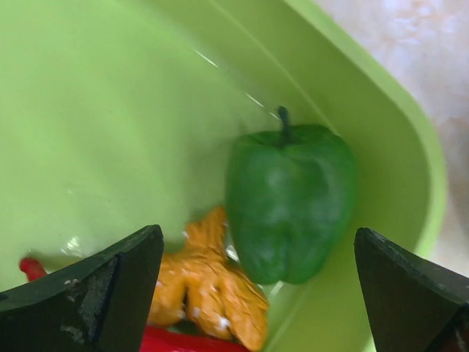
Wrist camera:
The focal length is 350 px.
Q: Is the green pepper located on the left relative to the gripper in this image?
(1) No
(2) Yes
A: (1)
Q: What distance along the pointing axis separates the jaws from the green pepper?
A: 3 centimetres
